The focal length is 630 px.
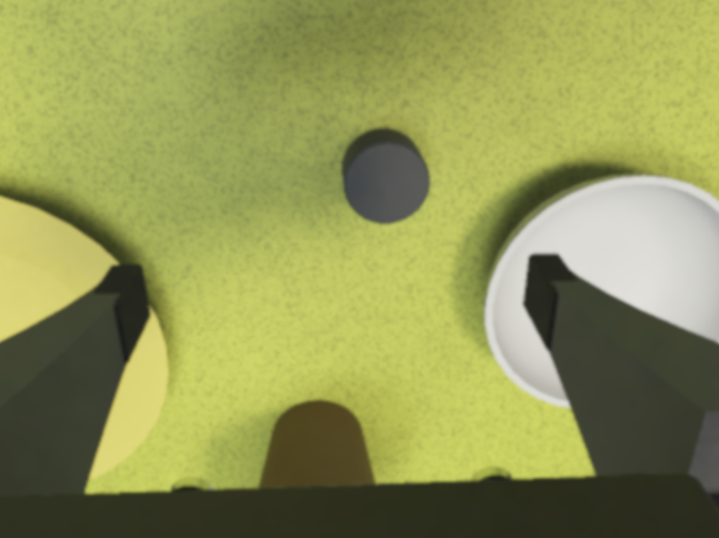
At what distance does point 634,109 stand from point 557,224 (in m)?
0.06

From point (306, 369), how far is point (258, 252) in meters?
0.07

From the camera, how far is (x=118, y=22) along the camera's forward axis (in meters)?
0.24

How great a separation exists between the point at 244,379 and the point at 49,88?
6.37 inches

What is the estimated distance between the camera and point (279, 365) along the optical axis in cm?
31.8

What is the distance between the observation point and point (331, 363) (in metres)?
0.32

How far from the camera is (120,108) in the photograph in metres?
0.26

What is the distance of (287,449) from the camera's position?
0.30 meters

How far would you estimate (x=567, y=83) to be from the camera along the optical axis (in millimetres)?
263

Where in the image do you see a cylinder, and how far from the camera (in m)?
[385, 176], 0.252 m

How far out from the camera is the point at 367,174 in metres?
0.25

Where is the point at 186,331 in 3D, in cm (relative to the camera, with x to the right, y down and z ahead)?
(-8.4, 3.0, 30.6)

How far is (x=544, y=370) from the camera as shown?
0.30m

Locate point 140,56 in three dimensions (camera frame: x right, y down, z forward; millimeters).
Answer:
(-88, -85, 247)

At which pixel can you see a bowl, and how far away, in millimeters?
(625,256), 297 millimeters
